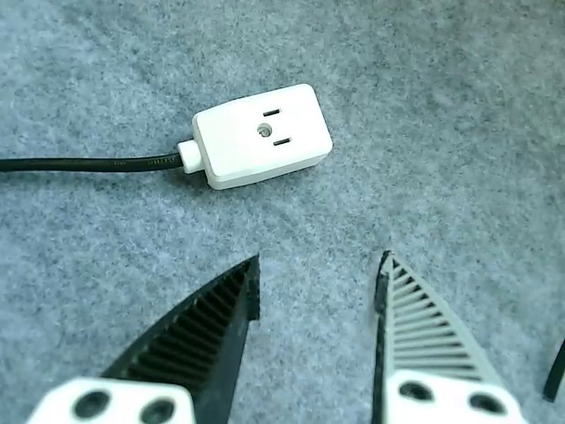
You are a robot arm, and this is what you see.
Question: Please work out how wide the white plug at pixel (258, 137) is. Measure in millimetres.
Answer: 32 millimetres

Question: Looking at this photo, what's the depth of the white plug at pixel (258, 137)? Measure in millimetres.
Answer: 151 millimetres

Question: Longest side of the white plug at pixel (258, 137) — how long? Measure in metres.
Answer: 0.06 metres

